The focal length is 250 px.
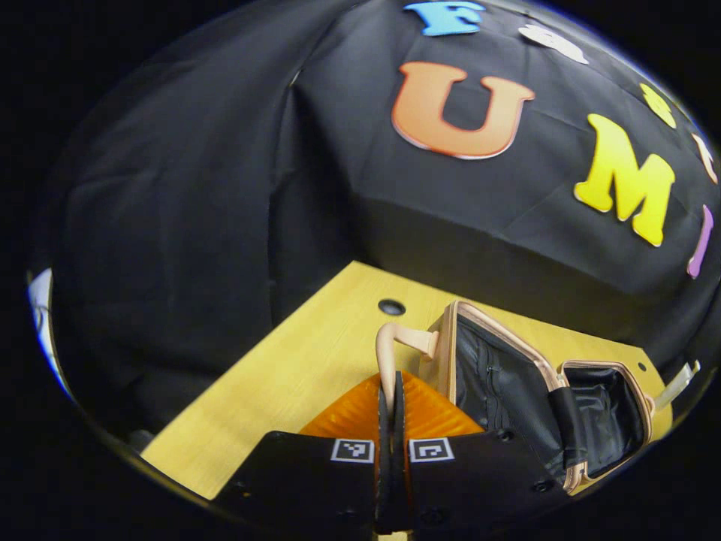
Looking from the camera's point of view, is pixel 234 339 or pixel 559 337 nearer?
pixel 559 337

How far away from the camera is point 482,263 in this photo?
1.405 ft

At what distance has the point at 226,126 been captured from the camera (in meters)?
0.30

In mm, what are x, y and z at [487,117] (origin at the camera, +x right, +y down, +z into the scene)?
(226, -336, 315)

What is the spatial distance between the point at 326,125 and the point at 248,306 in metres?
0.46

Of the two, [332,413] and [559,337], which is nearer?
[332,413]

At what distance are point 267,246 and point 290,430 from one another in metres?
0.40

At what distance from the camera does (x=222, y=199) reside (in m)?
0.36

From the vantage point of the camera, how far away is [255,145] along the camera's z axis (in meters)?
0.36

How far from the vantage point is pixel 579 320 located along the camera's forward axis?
0.38 metres

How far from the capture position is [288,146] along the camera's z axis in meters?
0.40

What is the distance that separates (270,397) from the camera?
0.634 feet

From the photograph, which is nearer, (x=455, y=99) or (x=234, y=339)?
(x=455, y=99)

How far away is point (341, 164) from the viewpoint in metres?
0.44

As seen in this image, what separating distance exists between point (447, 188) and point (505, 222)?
0.13 m

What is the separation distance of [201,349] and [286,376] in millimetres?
355

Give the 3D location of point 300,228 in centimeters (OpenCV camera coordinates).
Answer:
(-13.1, -10.2, 49.9)

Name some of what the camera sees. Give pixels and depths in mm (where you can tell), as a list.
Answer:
- suitcase [517, 376]
- worktop [291, 376]: 225 mm
